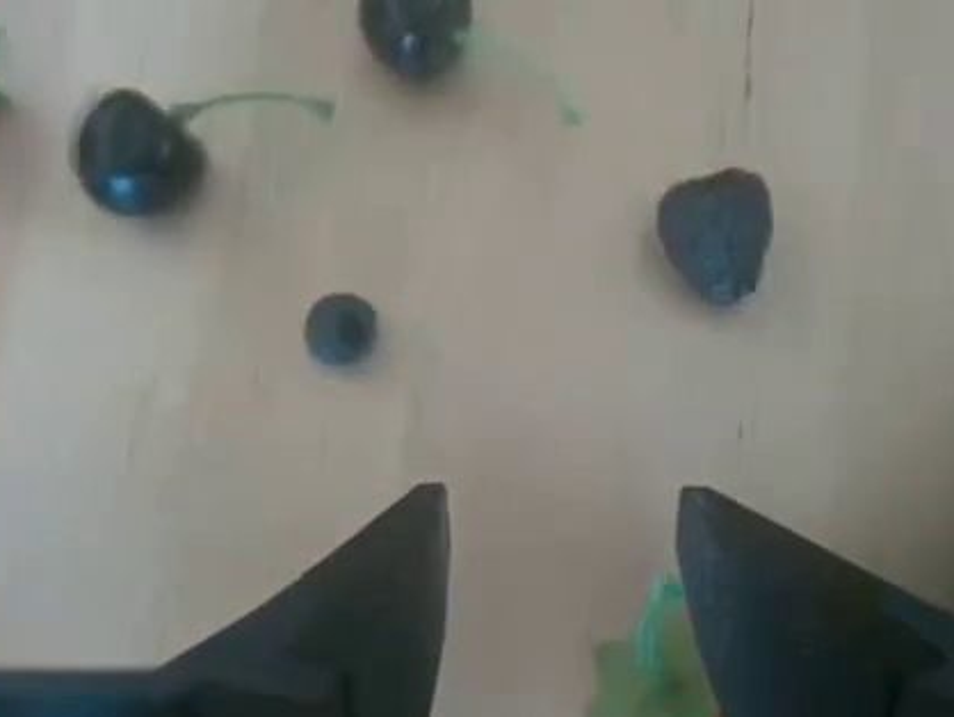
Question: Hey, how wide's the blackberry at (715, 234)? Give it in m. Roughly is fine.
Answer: 0.02

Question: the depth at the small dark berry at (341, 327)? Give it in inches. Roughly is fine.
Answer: 6

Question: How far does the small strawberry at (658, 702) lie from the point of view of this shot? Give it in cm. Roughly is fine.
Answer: 15

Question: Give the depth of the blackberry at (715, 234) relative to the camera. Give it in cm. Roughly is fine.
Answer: 15

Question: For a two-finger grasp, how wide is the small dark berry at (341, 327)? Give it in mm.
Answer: 15

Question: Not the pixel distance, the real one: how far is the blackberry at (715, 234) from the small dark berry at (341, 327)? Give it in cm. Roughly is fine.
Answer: 8

